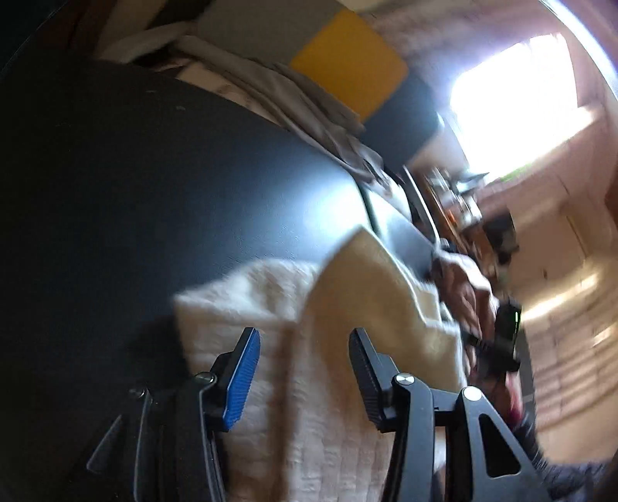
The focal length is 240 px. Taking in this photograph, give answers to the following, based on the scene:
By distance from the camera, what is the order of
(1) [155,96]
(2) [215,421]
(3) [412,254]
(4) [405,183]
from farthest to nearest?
(4) [405,183] → (3) [412,254] → (1) [155,96] → (2) [215,421]

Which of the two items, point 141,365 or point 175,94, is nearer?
point 141,365

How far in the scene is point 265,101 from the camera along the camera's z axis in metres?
0.505

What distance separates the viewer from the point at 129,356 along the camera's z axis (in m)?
0.101

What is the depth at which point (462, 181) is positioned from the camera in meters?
1.442

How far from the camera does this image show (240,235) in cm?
19.6

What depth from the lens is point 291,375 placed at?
0.145m

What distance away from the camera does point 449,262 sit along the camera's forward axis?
0.476 metres

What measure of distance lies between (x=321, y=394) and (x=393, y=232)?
15.33 inches

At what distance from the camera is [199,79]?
390mm

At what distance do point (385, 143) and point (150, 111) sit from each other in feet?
3.239

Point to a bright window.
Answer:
(514, 100)

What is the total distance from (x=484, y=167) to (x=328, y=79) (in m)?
1.516

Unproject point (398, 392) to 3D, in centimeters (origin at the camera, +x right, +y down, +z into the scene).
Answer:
(3.3, 4.5, 7.2)

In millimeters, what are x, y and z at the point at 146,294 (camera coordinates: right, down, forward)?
(-98, 17, 124)

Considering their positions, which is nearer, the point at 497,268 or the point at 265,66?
the point at 265,66

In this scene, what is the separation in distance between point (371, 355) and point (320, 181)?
0.964ft

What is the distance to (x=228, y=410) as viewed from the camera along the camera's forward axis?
67 mm
